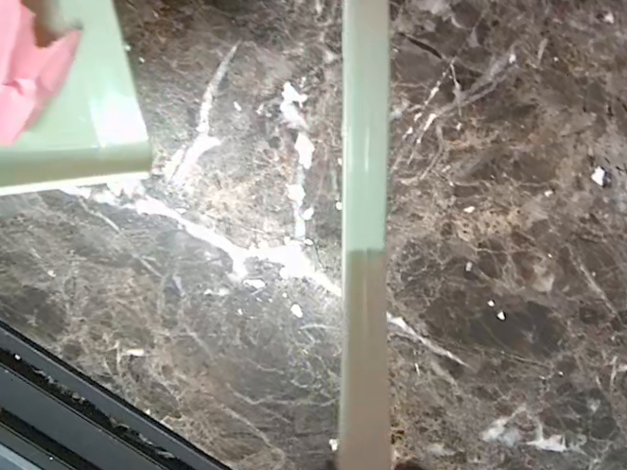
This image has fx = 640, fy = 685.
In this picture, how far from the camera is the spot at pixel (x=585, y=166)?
Close to 28.7 cm.

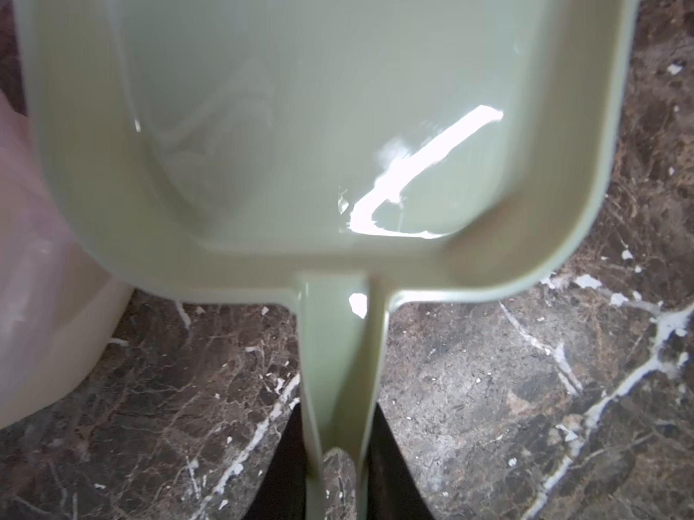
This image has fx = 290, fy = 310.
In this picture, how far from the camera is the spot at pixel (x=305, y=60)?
Close to 6.3 cm.

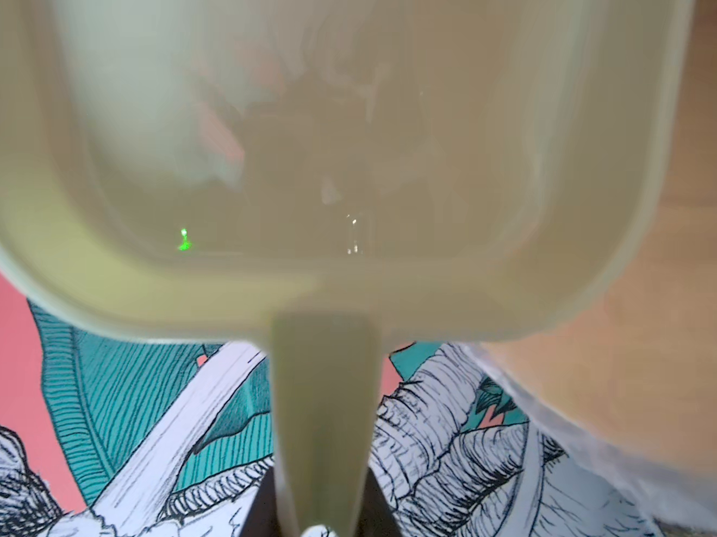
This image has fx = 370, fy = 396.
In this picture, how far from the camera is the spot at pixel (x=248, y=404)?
Close to 39.4 cm.

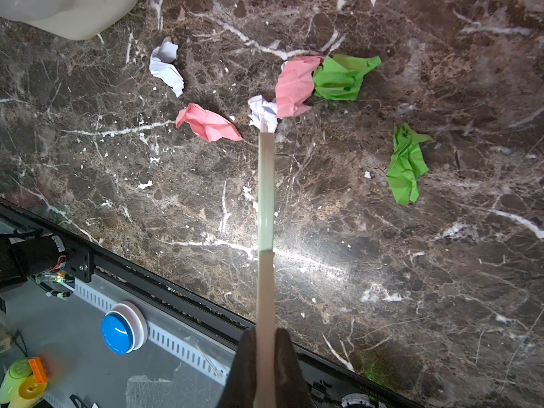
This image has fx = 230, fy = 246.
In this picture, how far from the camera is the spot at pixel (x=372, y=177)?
Close to 25.6 cm.

